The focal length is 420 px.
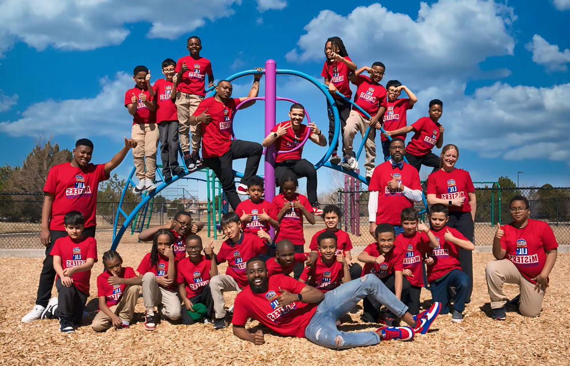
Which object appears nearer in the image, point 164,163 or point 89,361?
point 89,361

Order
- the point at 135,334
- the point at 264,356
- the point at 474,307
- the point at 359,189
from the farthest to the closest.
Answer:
the point at 359,189 > the point at 474,307 > the point at 135,334 > the point at 264,356

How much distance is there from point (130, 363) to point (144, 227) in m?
15.3

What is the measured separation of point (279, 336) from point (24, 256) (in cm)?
871

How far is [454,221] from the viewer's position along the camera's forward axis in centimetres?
507

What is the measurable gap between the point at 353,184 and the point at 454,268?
1275cm

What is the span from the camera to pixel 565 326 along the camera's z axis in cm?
429

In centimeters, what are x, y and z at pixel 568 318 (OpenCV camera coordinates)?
(307, 147, 455)

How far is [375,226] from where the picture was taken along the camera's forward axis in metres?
4.89

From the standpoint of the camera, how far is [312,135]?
5.79 m

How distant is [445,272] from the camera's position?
4.58 meters

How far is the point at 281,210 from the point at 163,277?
148 cm

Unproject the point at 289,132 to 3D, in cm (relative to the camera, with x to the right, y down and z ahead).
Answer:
(7, -68, 569)

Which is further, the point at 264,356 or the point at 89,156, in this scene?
the point at 89,156

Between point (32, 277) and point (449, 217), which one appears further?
point (32, 277)

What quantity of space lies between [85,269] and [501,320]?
4.38 meters

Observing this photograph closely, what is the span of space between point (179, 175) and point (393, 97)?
12.0ft

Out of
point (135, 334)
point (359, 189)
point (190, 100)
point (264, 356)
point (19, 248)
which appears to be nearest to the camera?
point (264, 356)

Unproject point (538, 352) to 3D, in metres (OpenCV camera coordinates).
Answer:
(2.17, 1.44, 3.59)

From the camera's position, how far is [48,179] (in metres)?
4.64

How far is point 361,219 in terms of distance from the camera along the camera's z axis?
2386cm

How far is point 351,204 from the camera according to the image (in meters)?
14.5

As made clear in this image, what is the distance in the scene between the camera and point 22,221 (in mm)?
19062
